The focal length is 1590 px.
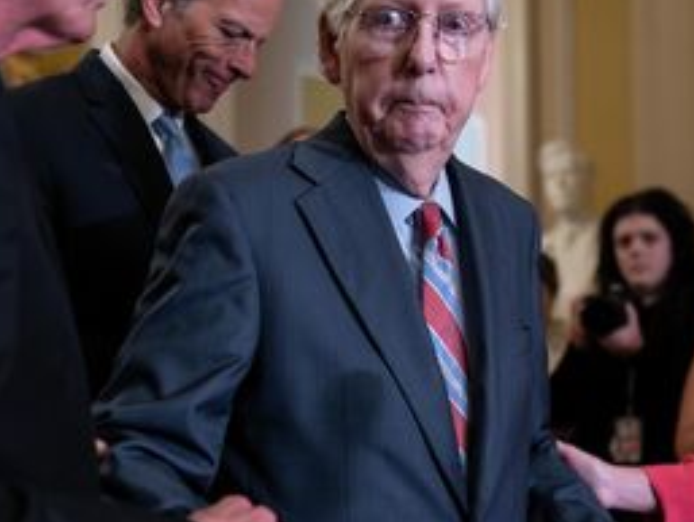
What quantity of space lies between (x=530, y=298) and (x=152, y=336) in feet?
1.52

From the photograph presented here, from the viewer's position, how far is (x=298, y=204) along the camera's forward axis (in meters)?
1.67

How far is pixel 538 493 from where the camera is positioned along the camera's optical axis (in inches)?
71.2

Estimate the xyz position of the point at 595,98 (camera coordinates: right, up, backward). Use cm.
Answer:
(94, 62, -602)

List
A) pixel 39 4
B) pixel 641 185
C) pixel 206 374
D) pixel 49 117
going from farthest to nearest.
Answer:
pixel 641 185, pixel 49 117, pixel 206 374, pixel 39 4

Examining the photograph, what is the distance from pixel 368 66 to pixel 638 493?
696 mm

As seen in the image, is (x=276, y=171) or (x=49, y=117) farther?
(x=49, y=117)

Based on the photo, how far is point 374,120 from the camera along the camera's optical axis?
1753mm

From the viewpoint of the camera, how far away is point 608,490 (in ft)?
6.56

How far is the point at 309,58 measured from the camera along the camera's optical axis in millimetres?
9160

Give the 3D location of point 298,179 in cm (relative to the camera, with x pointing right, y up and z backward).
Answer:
(-5, 9, -170)

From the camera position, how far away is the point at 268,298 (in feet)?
5.27

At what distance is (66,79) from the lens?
2.48 meters

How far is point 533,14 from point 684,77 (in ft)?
4.26

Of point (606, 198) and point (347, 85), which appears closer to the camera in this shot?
point (347, 85)

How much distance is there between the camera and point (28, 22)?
48.3 inches

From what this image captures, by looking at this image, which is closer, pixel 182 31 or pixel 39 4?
pixel 39 4

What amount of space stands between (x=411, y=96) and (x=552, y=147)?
4305 millimetres

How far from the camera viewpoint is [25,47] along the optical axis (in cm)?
130

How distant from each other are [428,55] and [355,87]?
96 mm

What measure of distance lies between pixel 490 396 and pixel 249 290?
278mm

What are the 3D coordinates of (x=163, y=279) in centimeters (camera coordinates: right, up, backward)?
(-19, -2, -163)

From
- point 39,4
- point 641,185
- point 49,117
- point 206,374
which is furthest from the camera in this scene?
point 641,185
